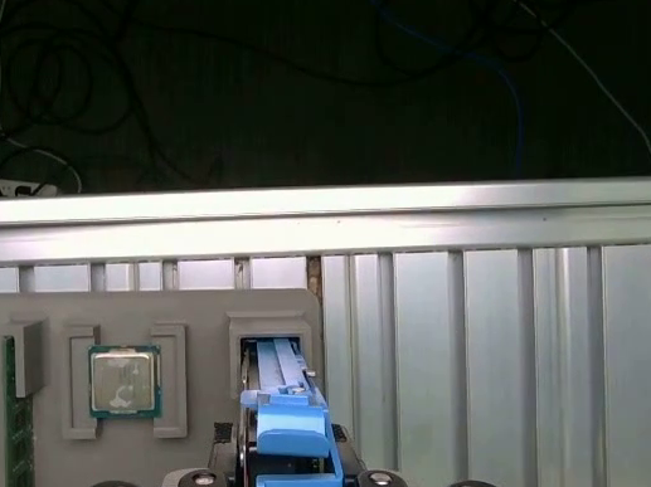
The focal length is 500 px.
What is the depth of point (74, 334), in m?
0.258
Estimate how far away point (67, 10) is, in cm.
109.7
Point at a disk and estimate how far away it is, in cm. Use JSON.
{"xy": [278, 366], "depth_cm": 19.0}
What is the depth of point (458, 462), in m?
0.280
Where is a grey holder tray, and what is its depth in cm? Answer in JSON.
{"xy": [193, 308], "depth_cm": 26.8}
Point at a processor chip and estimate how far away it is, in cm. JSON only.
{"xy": [125, 383], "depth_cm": 25.5}
